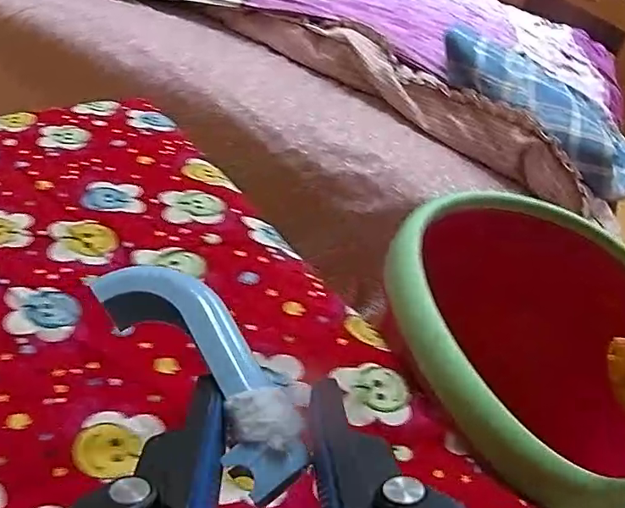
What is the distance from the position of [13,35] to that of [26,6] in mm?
71

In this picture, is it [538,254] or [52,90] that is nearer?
[538,254]

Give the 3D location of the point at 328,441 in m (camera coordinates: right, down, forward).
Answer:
(0.003, 0.034, 0.090)

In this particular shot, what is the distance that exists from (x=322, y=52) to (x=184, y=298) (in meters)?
0.740

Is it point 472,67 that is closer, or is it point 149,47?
point 472,67

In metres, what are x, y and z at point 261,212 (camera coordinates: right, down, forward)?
(-0.071, -0.057, 0.722)

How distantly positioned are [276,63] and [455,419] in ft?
2.353

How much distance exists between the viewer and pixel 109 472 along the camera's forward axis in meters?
0.181

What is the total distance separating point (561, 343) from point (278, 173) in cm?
42.3

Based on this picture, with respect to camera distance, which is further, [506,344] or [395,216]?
[395,216]

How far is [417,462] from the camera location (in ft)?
0.717

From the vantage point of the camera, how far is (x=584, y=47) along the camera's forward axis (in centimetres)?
154.8

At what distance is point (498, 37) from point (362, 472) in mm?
1391

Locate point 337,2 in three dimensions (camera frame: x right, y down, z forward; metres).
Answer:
(0.063, -0.562, 1.068)

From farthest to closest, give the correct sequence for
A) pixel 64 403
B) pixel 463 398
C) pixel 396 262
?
pixel 396 262, pixel 463 398, pixel 64 403

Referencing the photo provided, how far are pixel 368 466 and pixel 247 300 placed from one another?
7.50 inches

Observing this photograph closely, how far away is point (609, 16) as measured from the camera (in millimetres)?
2204

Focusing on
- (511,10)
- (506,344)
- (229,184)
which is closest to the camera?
(229,184)

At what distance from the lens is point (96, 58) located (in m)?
0.791

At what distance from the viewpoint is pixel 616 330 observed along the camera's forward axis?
36.7 centimetres

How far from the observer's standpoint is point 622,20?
2.174 meters

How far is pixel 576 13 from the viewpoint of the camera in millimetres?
2298

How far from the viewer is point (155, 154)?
0.351 metres
